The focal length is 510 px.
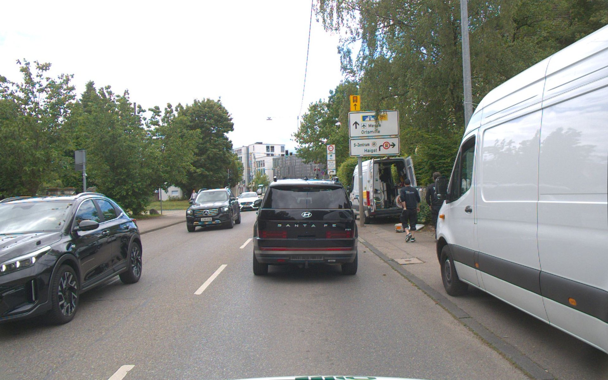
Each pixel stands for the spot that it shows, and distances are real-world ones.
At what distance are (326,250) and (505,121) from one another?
384cm

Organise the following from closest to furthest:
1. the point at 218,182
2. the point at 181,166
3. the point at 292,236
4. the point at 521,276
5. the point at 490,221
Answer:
the point at 521,276 < the point at 490,221 < the point at 292,236 < the point at 181,166 < the point at 218,182

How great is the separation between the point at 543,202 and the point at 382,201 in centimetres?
1667

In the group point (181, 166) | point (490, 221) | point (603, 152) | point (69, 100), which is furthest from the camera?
point (181, 166)

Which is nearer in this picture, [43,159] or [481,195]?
[481,195]

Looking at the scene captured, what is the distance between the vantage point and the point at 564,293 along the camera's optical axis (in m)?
4.11

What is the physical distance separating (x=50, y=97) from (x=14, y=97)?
7.87 feet

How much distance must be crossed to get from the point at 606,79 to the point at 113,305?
20.1 ft

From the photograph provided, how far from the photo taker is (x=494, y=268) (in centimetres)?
556

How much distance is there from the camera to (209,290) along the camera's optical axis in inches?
305

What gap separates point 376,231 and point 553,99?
13.5 meters

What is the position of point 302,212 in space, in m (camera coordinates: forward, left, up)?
(8.37, 0.10, -0.39)

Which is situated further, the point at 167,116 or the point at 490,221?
the point at 167,116

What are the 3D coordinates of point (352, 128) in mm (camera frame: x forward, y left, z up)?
(20658, -1772, 2246)

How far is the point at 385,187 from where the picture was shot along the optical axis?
70.7ft

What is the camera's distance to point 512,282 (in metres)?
5.19

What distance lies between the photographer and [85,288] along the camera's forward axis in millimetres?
6392

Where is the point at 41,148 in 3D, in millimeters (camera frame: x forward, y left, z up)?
(20884, 10923, 1506)

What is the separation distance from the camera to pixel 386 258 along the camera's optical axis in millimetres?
11371

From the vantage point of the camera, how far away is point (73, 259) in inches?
241

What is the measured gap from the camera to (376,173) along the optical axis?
68.8ft

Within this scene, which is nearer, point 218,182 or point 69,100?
point 69,100

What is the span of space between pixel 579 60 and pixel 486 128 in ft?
6.22
